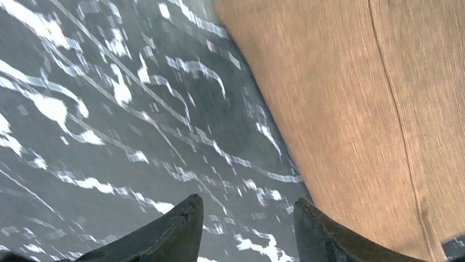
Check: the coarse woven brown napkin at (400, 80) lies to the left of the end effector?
Nope
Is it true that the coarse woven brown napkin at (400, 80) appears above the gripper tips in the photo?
Yep
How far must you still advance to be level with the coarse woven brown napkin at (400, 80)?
0.071 m
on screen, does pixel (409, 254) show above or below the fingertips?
Below
